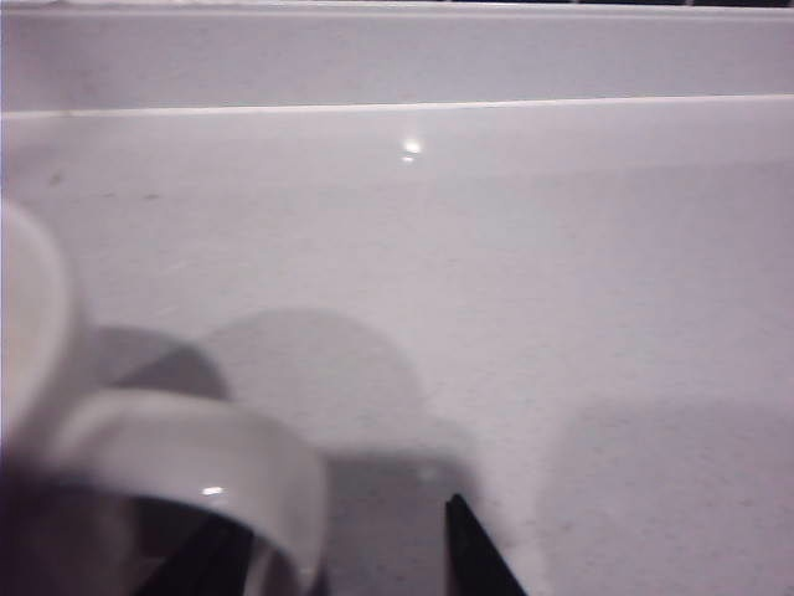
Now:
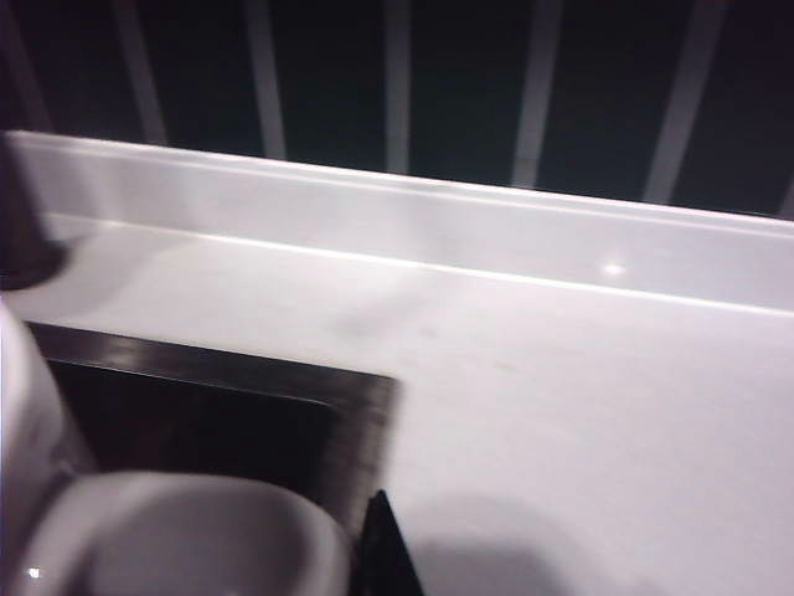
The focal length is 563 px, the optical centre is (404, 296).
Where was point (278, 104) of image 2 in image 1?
out of view
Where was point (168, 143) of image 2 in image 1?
out of view
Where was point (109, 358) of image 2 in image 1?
out of view
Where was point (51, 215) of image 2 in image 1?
out of view
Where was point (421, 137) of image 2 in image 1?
out of view
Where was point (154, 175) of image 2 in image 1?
out of view
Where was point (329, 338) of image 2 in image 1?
out of view
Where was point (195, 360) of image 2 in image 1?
out of view
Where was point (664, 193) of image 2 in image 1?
out of view
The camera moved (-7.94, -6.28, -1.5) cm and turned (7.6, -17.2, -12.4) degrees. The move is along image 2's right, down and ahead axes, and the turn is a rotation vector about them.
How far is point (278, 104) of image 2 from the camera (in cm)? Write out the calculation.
In image 1: out of view, so can't triangulate
Depth by eye ~ 33.7 cm
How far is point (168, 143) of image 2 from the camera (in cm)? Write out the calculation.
In image 1: out of view, so can't triangulate
Depth by eye ~ 36.5 cm
